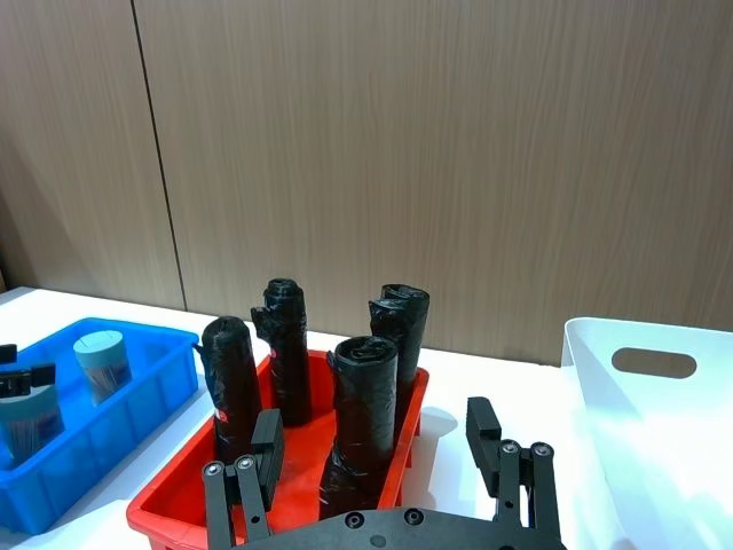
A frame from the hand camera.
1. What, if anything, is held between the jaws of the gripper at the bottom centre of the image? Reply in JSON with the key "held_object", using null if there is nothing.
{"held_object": null}
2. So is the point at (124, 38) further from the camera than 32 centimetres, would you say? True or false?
True.
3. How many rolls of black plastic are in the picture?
There are four black plastic rolls.
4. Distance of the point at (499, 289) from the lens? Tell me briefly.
The range from the camera to the point at (499, 289) is 59.1 centimetres.
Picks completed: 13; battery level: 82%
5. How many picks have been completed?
13 picks
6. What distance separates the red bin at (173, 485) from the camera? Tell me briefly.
The red bin at (173, 485) sits 34.4 centimetres from the camera.
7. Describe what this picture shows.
A robot gripper reaches over a white table with a red bin of black plastic rolls, a blue bin holding containers with blue-green lids, and an empty-looking white bin, in front of a wood-grain panel.
